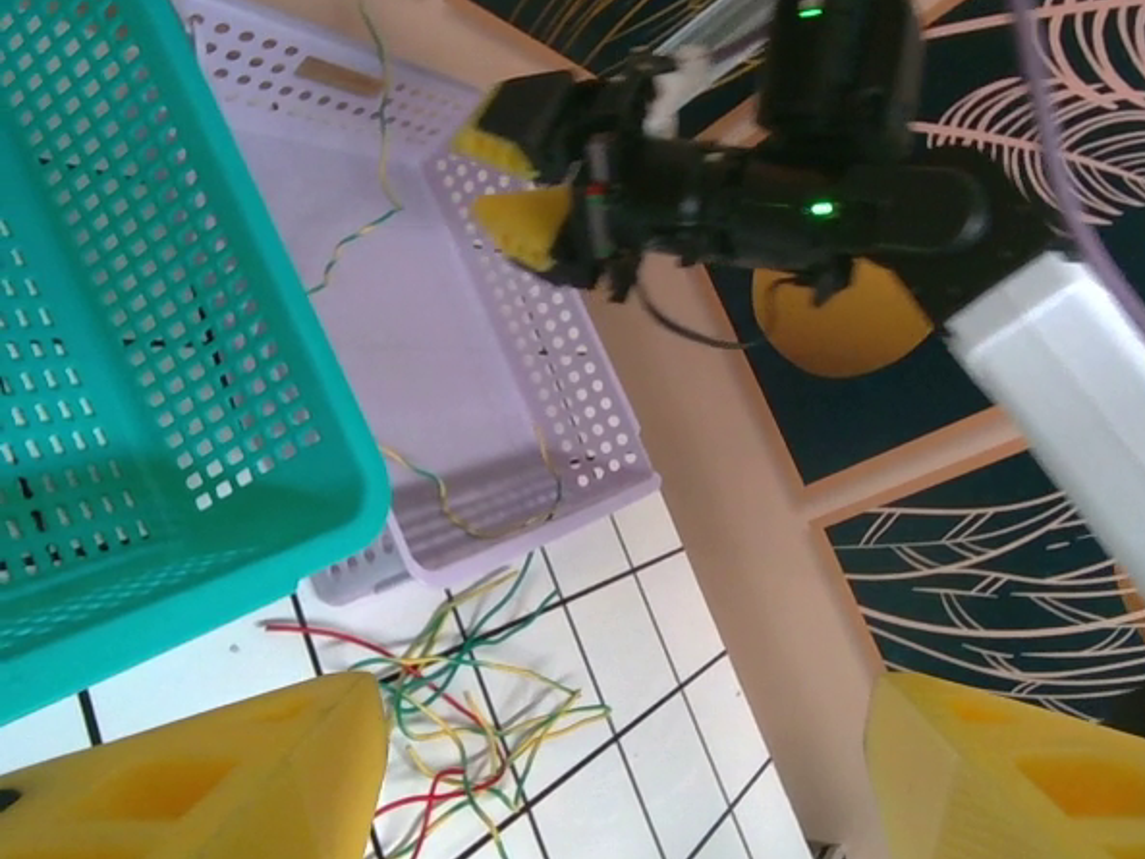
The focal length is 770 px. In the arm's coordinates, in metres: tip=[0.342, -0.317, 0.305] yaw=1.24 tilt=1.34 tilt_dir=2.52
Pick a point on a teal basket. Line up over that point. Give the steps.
Teal basket: at (190, 464)
Going straight down, the gripper lands: left of the image
Gap right in the image: about 0.009 m
Gap up in the image: about 0.185 m
Image right, in the arm's axes = (cos(yaw), sin(yaw)) = (cos(1.24), sin(1.24)) = (0.325, 0.946)
Image up, in the arm's axes = (-sin(yaw), cos(yaw)) = (-0.946, 0.325)
Move = gap right * image right + gap up * image up = 0.009 * (0.325, 0.946) + 0.185 * (-0.946, 0.325) = (-0.172, 0.069) m
Target = tip + move = (0.342, -0.317) + (-0.172, 0.069) = (0.170, -0.248) m
Distance to move = sqrt((-0.172)^2 + 0.069^2) = 0.185 m
Lined up before the move (within 0.02 m)? 0.185 >= 0.02, so no
